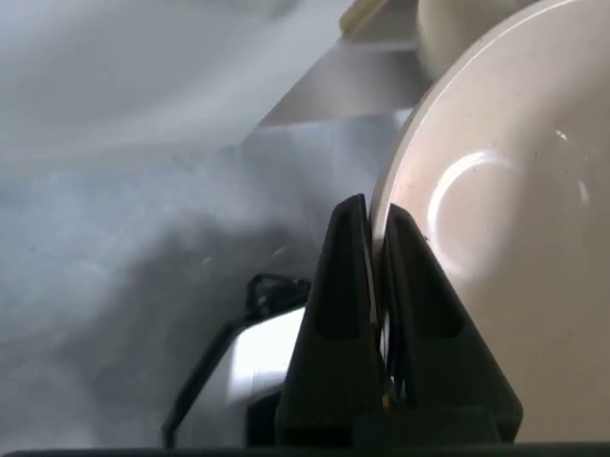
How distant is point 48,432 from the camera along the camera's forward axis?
2.232 ft

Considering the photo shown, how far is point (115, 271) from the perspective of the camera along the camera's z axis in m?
0.672

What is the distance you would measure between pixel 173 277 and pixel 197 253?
0.179 ft

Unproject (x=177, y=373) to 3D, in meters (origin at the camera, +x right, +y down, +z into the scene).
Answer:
(-0.217, 0.248, 0.727)

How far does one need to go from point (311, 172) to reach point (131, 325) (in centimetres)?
40.4

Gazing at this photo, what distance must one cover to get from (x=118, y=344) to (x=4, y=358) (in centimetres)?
14.8

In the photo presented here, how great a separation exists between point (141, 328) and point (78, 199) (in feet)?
0.729

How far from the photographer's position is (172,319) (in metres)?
0.713

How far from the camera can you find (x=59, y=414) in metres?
0.680

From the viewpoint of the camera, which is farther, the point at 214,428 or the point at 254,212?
the point at 254,212

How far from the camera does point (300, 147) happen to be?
0.774 m

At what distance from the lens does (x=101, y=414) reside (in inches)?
27.33

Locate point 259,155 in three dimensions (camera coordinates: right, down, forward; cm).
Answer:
(-7.8, -12.8, 74.6)

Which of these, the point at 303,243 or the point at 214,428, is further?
the point at 303,243

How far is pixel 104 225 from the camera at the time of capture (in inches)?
25.97

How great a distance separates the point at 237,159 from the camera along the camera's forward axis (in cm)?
73.0

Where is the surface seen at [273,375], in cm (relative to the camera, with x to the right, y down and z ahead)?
(-3.9, 18.9, 53.9)

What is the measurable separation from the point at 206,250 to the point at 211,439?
12.15 inches

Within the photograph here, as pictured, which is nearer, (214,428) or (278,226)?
(214,428)

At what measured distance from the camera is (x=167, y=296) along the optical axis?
70.7 centimetres

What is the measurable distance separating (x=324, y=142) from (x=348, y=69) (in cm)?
15.1
